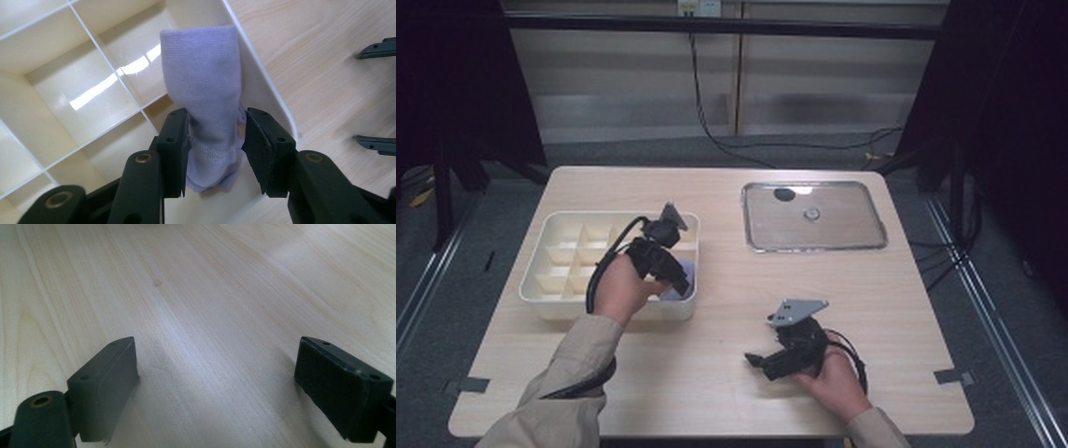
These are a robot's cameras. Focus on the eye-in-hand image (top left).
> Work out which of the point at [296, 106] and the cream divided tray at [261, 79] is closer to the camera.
cream divided tray at [261, 79]
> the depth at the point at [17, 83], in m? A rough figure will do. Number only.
0.13
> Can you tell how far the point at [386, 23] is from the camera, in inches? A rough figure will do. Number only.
8
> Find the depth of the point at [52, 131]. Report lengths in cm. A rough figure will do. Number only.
13
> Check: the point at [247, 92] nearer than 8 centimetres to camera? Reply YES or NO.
NO.
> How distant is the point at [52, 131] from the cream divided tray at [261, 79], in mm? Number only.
132
